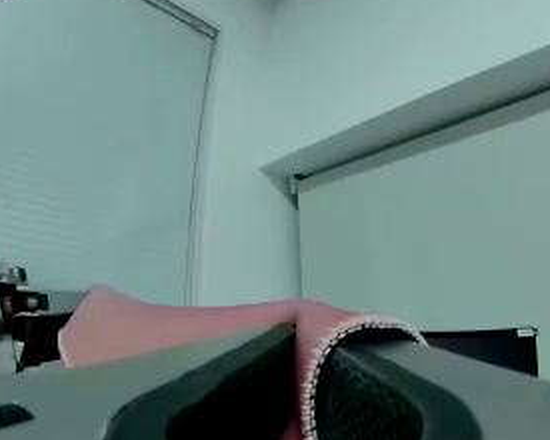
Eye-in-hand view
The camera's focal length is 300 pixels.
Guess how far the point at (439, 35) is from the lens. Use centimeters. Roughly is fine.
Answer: around 69 cm
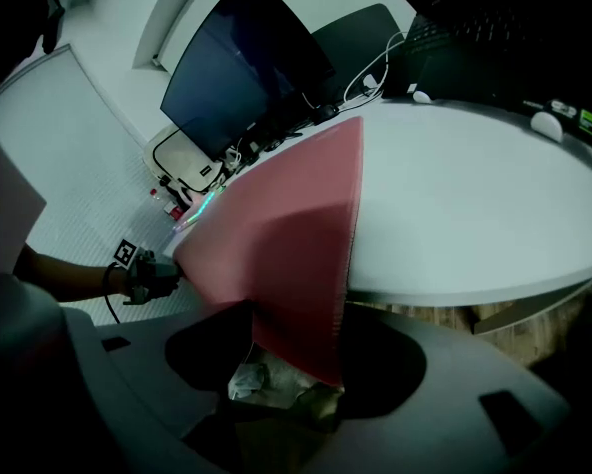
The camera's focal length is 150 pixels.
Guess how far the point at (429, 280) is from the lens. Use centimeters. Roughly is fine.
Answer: around 5 cm
